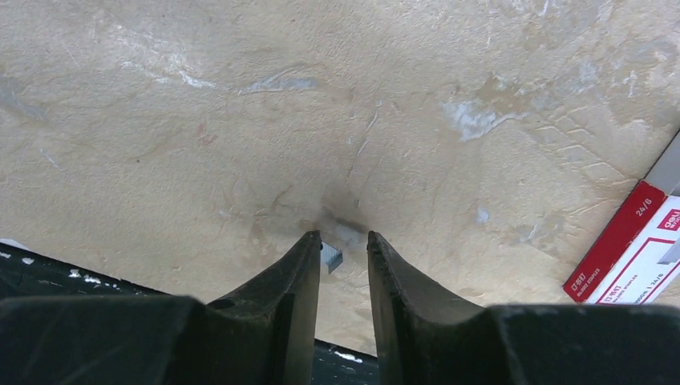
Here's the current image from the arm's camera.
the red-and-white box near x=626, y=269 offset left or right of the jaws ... 13.2 centimeters to the right
